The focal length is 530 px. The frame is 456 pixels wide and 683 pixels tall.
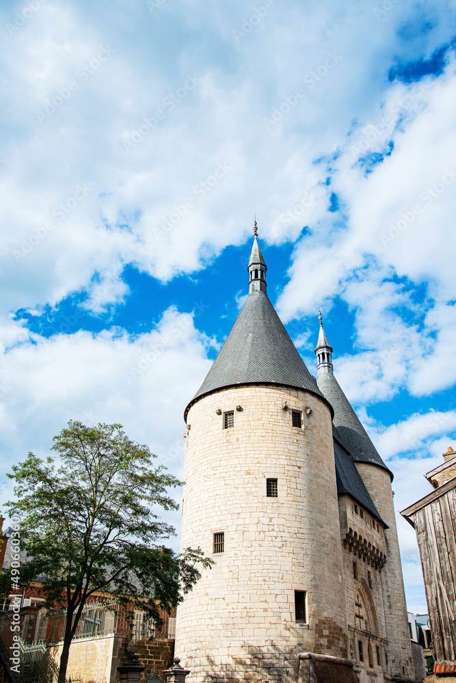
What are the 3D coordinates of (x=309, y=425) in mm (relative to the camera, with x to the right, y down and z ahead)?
(3231, 3326, 21172)

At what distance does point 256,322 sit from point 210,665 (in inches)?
537

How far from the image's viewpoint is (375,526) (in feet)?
89.6

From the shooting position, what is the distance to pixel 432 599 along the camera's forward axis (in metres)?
13.6

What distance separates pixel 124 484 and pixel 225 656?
7.08 m

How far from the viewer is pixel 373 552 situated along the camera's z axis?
2572 cm

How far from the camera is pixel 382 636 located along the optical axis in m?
25.7

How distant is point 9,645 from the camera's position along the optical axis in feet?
64.0

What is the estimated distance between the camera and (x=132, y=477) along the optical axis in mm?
14664

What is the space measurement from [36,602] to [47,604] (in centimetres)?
1488

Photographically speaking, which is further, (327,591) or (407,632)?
(407,632)

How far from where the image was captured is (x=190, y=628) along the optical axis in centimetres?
1822

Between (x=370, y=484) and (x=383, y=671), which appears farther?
(x=370, y=484)

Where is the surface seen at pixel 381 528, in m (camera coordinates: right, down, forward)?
(8.15, 9.98, 28.36)

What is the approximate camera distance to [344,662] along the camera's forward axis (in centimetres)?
1803

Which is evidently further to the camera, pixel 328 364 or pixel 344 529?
pixel 328 364

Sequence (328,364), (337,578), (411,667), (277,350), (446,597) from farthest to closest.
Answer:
(328,364), (411,667), (277,350), (337,578), (446,597)

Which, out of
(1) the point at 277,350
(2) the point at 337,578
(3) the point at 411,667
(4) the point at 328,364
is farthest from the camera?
(4) the point at 328,364

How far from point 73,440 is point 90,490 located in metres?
1.42

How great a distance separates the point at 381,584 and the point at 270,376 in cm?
1411

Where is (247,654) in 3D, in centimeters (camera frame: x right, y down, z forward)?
(60, 981, 1669)

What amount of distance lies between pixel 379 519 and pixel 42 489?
2005 centimetres

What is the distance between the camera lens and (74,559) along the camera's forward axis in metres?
12.7
